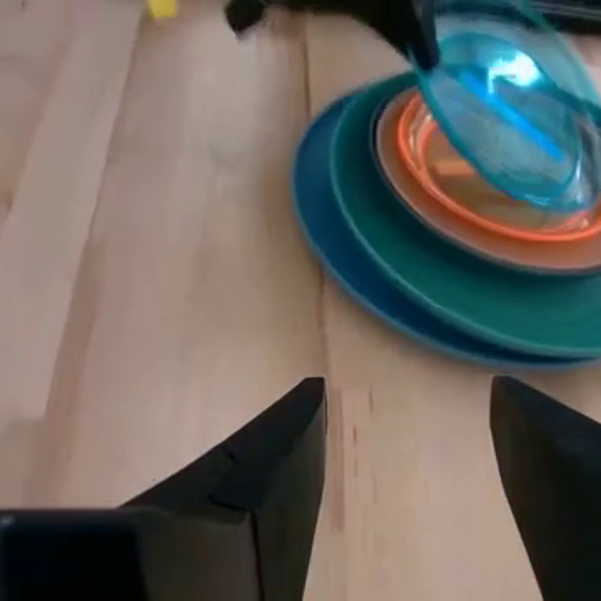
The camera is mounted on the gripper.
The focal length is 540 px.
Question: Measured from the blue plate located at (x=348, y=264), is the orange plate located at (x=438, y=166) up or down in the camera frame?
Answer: up

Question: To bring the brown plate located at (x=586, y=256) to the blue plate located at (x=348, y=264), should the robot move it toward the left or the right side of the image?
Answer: left

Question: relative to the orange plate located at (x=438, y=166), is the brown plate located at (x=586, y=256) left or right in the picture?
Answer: right

